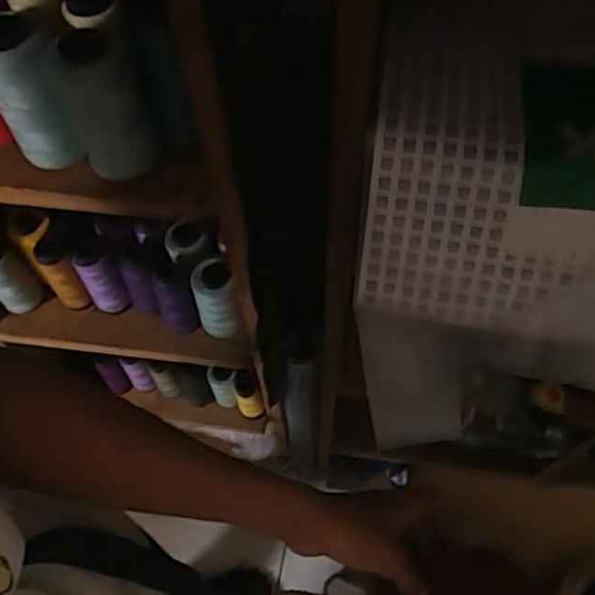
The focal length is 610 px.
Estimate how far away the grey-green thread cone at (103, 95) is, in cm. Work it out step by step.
Opposite edges: (70, 29), (135, 178)
Actual size ≈ 11.3 cm
Size in pixels = √((135 − 70)² + (178 − 29)²) = 163 px
Distance = focal length × actual size ÷ size in pixels = 610 × 11.3 ÷ 163 = 42.3 cm
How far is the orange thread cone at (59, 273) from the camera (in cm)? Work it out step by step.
Opposite edges: (39, 240), (86, 309)
Actual size ≈ 9.9 cm
Size in pixels = √((86 − 39)² + (309 − 240)²) = 83 px
Distance = focal length × actual size ÷ size in pixels = 610 × 9.9 ÷ 83 = 72.8 cm
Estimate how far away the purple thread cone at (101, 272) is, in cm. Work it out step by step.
Opposite edges: (81, 241), (121, 313)
Actual size ≈ 9.7 cm
Size in pixels = √((121 − 81)² + (313 − 241)²) = 82 px
Distance = focal length × actual size ÷ size in pixels = 610 × 9.7 ÷ 82 = 72.2 cm
